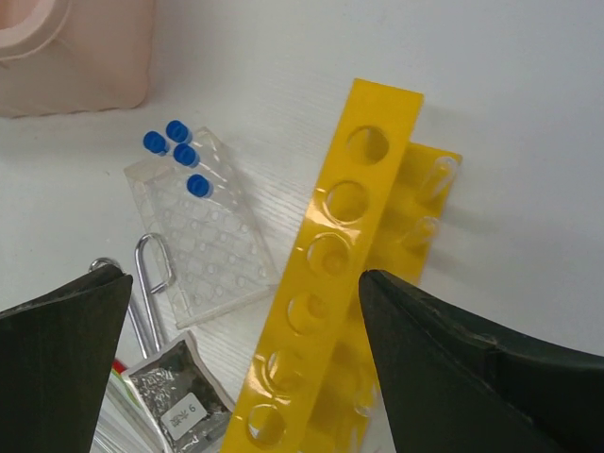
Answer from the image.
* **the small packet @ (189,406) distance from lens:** 29.9 centimeters
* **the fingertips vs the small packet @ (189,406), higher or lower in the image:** Higher
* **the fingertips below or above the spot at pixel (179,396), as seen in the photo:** Above
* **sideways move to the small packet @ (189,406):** Left: 4.1 centimeters
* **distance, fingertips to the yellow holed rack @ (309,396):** 9.8 centimeters
